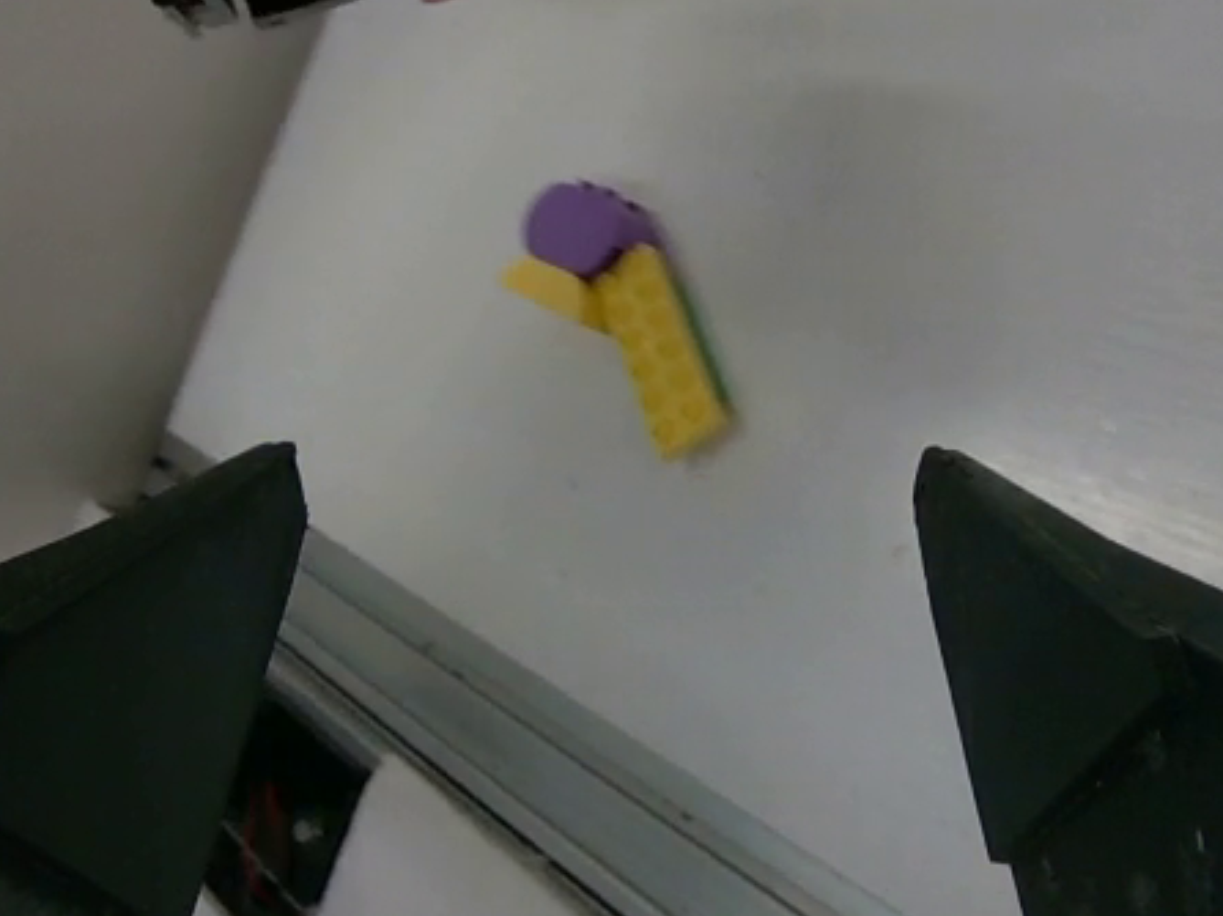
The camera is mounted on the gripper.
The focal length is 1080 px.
Q1. Could you tell me whether the lego brick located at [651, 327] would fit into a gap 0.02 m wide?
A1. no

